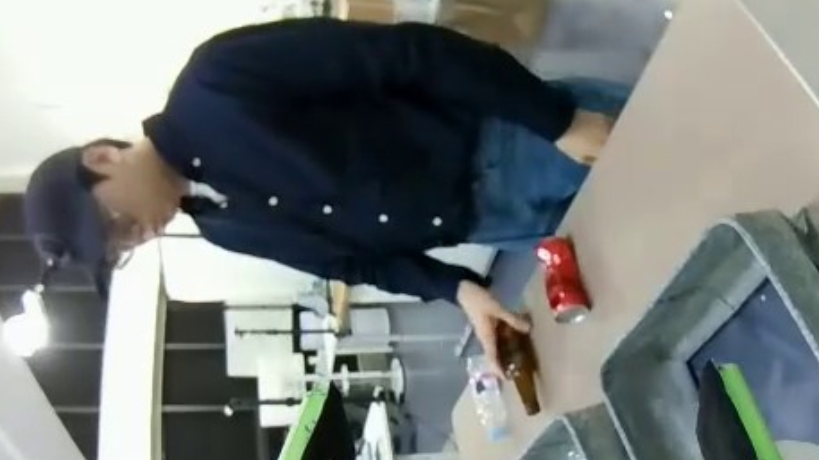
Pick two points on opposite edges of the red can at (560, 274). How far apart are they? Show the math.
True size ~ 12.6 cm
Endpoints: (549, 238), (575, 320)
Apparent size = sqrt((575 - 549)**2 + (320 - 238)**2) = 86 px
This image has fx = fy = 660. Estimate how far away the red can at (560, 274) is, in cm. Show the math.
Depth = focal length * true size / apparent size = 660 * 12.6 / 86 = 96.7 cm
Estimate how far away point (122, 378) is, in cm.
508.8
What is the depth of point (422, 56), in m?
0.988
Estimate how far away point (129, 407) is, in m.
5.029
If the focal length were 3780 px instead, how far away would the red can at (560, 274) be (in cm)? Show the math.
Depth = focal length * true size / apparent size = 3780 * 12.6 / 86 = 553.8 cm
